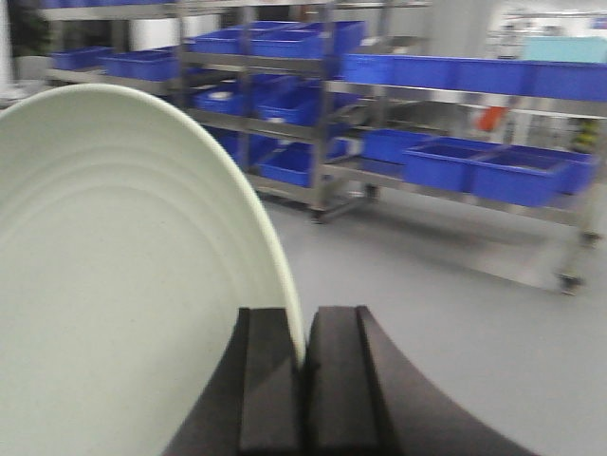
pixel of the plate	<115, 275>
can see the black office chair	No
